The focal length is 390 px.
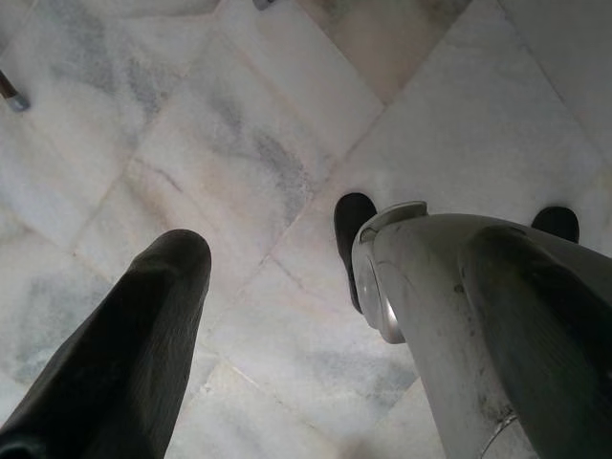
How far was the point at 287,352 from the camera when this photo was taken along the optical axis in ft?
1.95

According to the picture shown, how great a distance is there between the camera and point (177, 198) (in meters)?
0.58

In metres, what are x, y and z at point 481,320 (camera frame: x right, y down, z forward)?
(0.040, 0.021, 0.090)

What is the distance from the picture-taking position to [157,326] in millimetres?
64

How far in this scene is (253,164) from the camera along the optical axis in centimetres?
56.6

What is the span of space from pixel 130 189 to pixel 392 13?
0.45m

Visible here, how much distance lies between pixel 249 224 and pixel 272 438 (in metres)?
0.34

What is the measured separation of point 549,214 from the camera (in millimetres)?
534

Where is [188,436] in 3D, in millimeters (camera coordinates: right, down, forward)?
(-189, 331, 613)

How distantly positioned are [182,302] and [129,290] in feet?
0.04

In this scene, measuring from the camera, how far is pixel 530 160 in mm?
536

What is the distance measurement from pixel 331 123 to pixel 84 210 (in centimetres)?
39.1

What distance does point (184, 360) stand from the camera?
3.17 inches

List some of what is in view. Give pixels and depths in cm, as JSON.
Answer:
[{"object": "marble floor", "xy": [192, 143], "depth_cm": 56.6}]

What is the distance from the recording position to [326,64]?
1.776 feet

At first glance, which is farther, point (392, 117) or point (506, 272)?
point (392, 117)

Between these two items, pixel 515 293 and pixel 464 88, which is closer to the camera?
pixel 515 293
